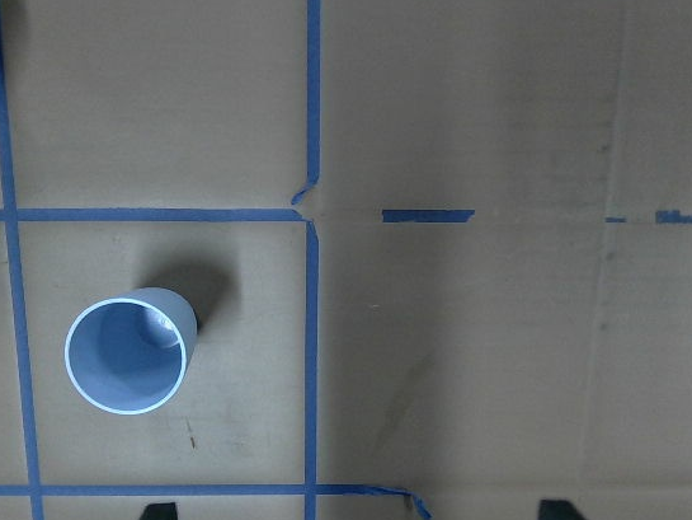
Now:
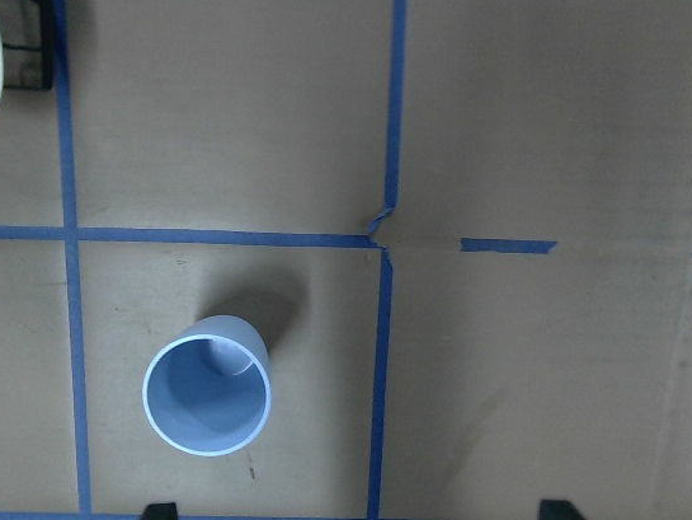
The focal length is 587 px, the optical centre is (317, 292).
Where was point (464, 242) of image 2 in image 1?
[385, 213]
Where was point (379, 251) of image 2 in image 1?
[304, 223]
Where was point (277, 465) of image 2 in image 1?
[217, 434]
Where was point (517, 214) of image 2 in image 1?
[434, 185]
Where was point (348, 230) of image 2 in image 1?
[274, 204]
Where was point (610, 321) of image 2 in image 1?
[530, 286]
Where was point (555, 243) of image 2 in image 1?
[473, 212]
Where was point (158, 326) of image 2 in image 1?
[96, 301]
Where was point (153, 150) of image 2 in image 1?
[84, 133]
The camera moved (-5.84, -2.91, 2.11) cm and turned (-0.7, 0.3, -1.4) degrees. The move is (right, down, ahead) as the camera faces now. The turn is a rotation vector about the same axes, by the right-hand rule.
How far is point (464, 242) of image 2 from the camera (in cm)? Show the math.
Same point in image 1: (385, 213)
Lens distortion: small
Without the rotation = (385, 213) rotated by (0.7, -0.3, 1.4) degrees = (384, 207)
Parallax in x = 384 - 464 = -80 px
Pixels from centre = 384 - 317 = 67 px
Depth = (focal length × move right - pixels from centre × move ahead) / parallax = (587 × (-5.84) - 67 × 2.11) / (-80) = (-3428.08 - 141.37) / (-80) = -3569.45 / (-80) = 44.6 cm
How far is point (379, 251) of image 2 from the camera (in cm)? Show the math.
Same point in image 1: (304, 223)
Lens distortion: small
Without the rotation = (304, 223) rotated by (0.7, -0.3, 1.4) degrees = (303, 215)
Parallax in x = 303 - 379 = -76 px
Pixels from centre = 303 - 317 = -14 px
Depth = (focal length × move right - pixels from centre × move ahead) / parallax = (587 × (-5.84) - (-14) × 2.11) / (-76) = (-3428.08 - (-29.54)) / (-76) = -3398.54 / (-76) = 44.7 cm
